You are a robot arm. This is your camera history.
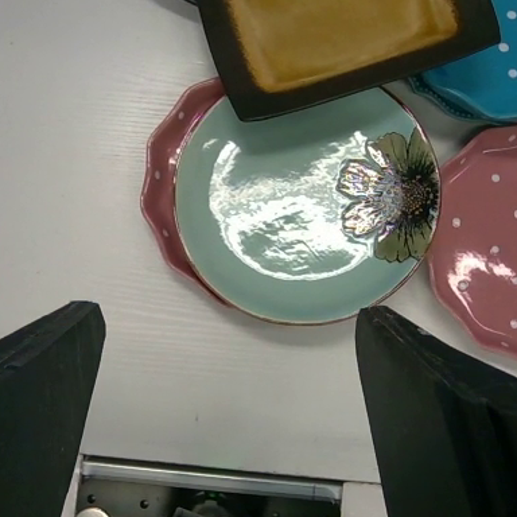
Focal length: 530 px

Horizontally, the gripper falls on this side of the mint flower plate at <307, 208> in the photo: left
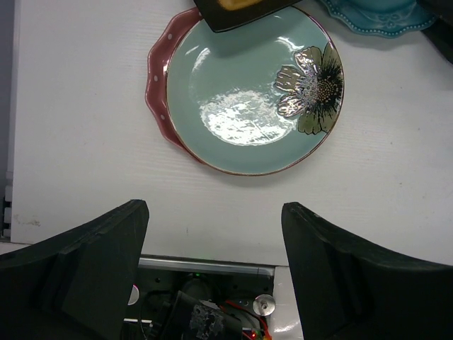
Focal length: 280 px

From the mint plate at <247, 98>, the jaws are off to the left as seen in the photo.
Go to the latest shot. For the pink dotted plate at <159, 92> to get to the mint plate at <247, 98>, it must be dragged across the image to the right.
